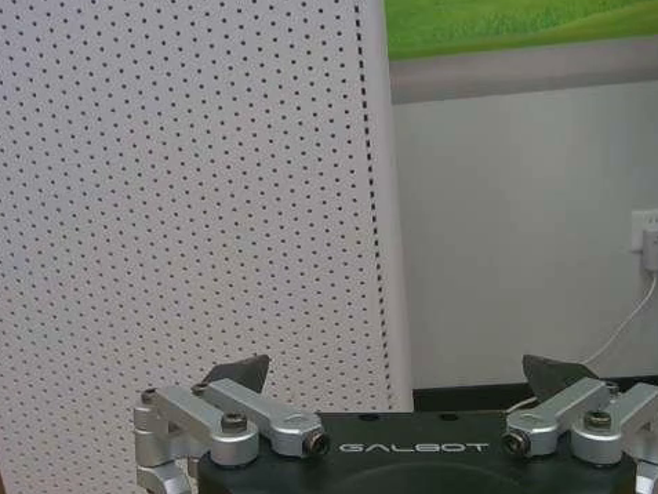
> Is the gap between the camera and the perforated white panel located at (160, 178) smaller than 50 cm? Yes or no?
No
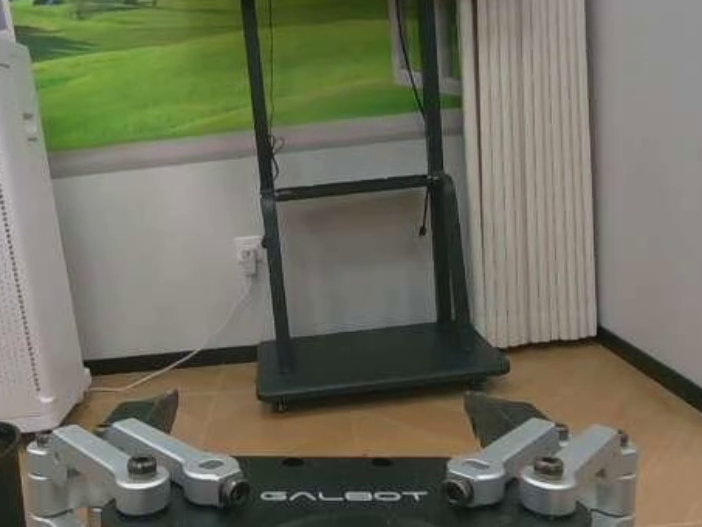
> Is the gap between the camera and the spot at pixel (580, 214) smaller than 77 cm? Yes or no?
No
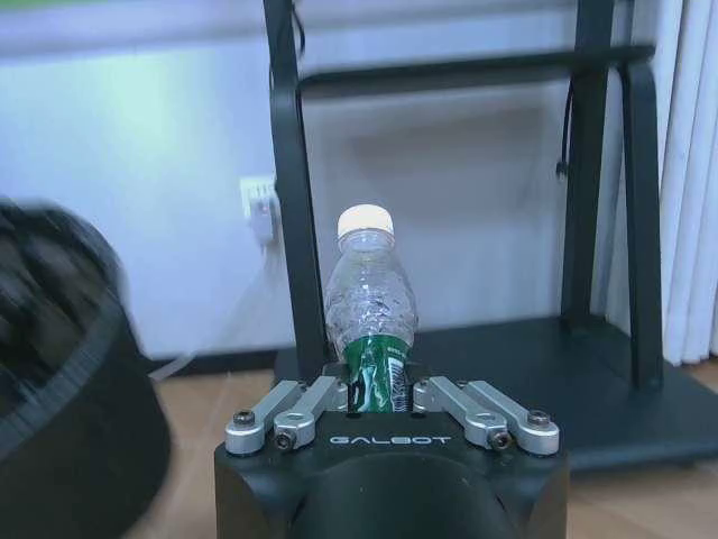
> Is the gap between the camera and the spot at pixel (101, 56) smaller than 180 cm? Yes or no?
Yes
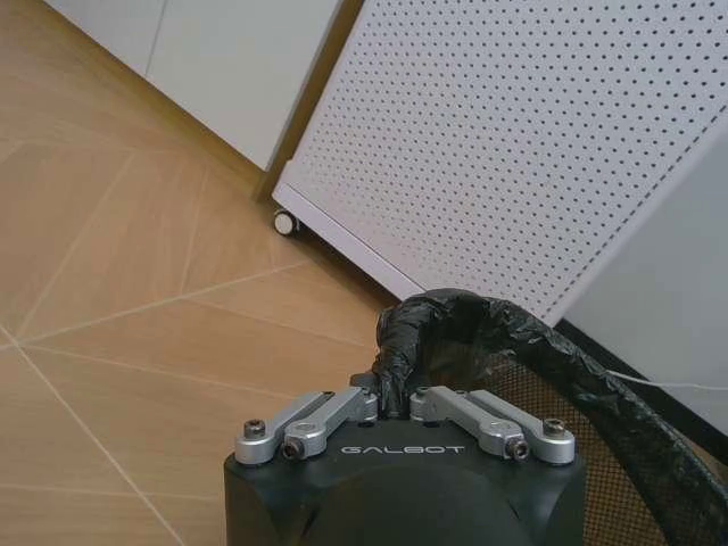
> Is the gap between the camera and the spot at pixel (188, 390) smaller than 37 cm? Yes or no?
No
